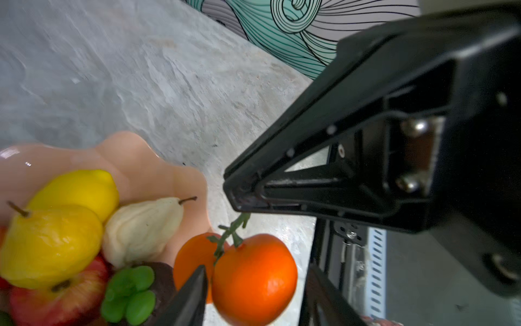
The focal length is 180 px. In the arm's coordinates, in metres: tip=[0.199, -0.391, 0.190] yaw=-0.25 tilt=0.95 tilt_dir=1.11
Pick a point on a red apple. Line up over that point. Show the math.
Red apple: at (66, 304)
Spot straight below the gripper: (255, 273)
Gap right in the picture: about -0.126 m
Gap up in the picture: about -0.022 m
Picture right, in the arm's axes = (cos(yaw), sin(yaw)) = (cos(-0.25), sin(-0.25)) = (0.969, -0.247)
Picture up, in the arm's axes = (-sin(yaw), cos(yaw)) = (0.247, 0.969)
Move = gap right * picture right + gap up * picture up = -0.126 * (0.969, -0.247) + (-0.022) * (0.247, 0.969) = (-0.128, 0.010) m
Goal = tip + move = (0.199, -0.391) + (-0.128, 0.010) = (0.071, -0.381) m
Length of the move = sqrt((-0.128)^2 + 0.010^2) = 0.128 m
Lined up before moving (within 0.02 m)? 0.128 >= 0.02, so no
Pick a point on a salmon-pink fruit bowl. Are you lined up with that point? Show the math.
Salmon-pink fruit bowl: at (147, 179)
Spot straight below the gripper: (255, 273)
Gap right in the picture: about -0.101 m
Gap up in the picture: about 0.098 m
Picture right, in the arm's axes = (cos(yaw), sin(yaw)) = (cos(-0.25), sin(-0.25)) = (0.969, -0.247)
Picture up, in the arm's axes = (-sin(yaw), cos(yaw)) = (0.247, 0.969)
Move = gap right * picture right + gap up * picture up = -0.101 * (0.969, -0.247) + 0.098 * (0.247, 0.969) = (-0.074, 0.120) m
Goal = tip + move = (0.199, -0.391) + (-0.074, 0.120) = (0.125, -0.271) m
Length of the move = sqrt((-0.074)^2 + 0.120^2) = 0.141 m
Lined up (within 0.02 m)? 0.141 >= 0.02, so no
